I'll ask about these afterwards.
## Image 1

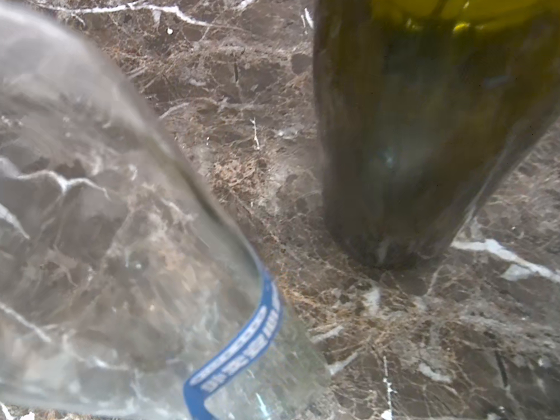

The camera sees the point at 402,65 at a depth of 9.7 cm.
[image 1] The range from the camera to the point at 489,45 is 8.8 cm.
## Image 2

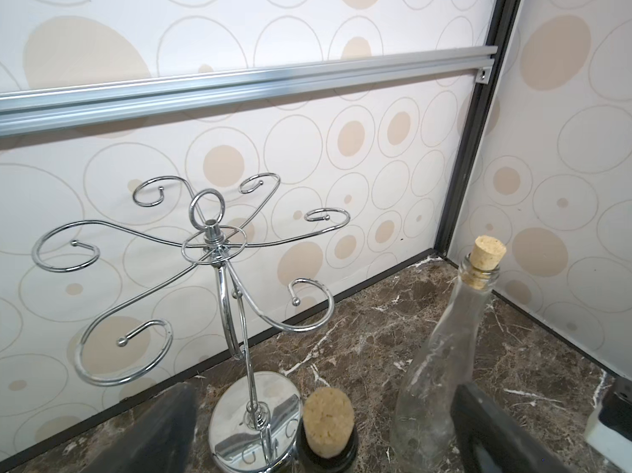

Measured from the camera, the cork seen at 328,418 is 12.2 cm away.
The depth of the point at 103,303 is 41.6 cm.
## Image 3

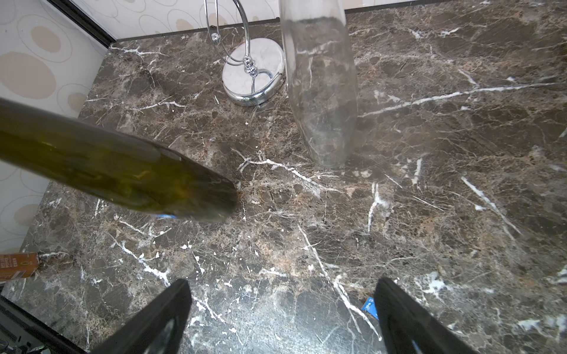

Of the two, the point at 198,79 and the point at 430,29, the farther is the point at 198,79.
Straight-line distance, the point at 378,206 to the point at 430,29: 30.7 cm.
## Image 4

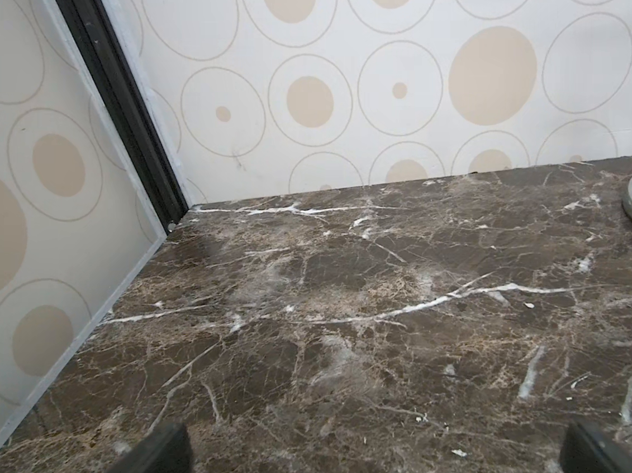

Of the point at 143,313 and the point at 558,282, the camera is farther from the point at 143,313.
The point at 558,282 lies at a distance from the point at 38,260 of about 45.5 cm.
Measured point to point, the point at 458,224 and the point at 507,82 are 19.4 cm apart.
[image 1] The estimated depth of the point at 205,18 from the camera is 32.6 cm.
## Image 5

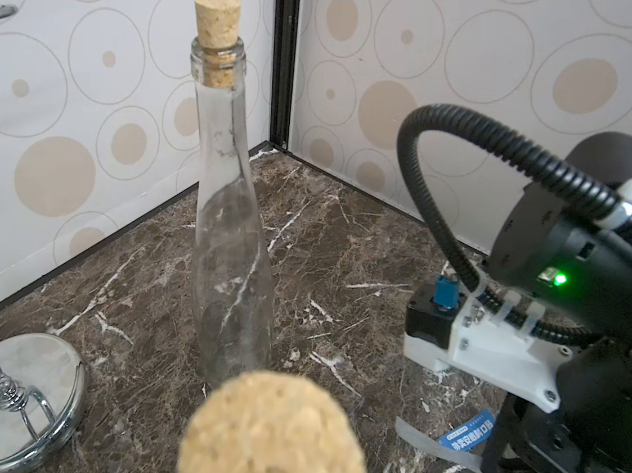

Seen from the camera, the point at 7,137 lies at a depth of 39.2 cm.
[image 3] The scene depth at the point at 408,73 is 33.4 cm.
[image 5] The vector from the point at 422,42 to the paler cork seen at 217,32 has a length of 46.5 cm.
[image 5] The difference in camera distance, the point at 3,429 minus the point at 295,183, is -35.7 cm.
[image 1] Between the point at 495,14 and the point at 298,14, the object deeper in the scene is the point at 298,14.
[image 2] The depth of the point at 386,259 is 71.5 cm.
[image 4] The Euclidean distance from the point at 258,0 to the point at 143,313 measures 32.3 cm.
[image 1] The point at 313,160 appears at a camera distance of 26.5 cm.
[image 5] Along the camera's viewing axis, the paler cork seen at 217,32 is 18.3 cm out.
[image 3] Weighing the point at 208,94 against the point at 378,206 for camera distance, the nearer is the point at 378,206.
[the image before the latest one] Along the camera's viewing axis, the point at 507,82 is 41.8 cm out.
